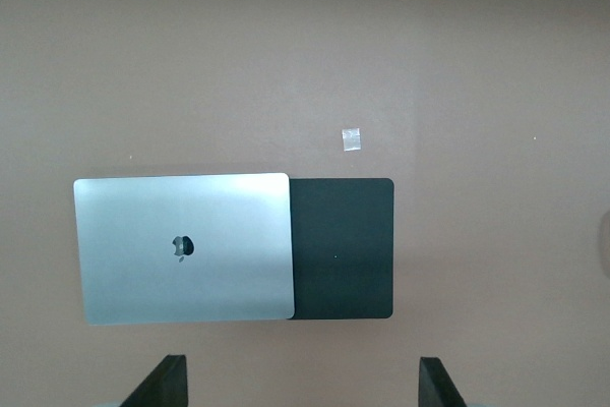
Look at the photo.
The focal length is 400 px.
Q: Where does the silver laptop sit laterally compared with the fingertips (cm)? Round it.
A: Left: 18 cm.
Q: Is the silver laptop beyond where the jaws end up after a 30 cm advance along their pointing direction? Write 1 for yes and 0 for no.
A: 1
